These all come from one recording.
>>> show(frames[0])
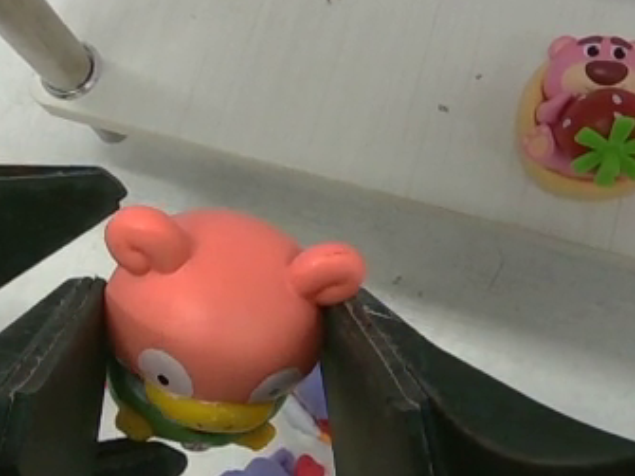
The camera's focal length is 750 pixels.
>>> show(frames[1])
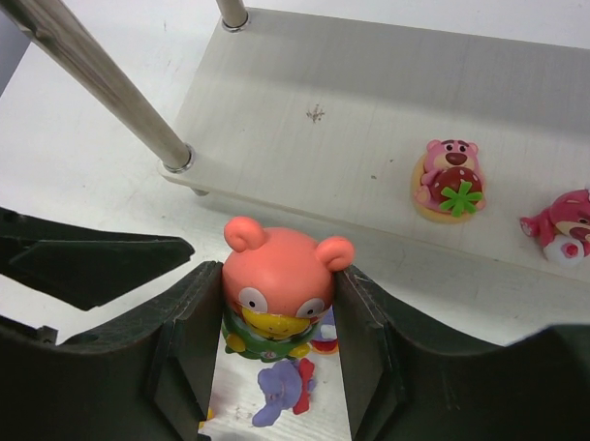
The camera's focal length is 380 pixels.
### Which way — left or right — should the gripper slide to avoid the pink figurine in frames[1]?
Left.

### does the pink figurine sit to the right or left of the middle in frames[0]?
Left.

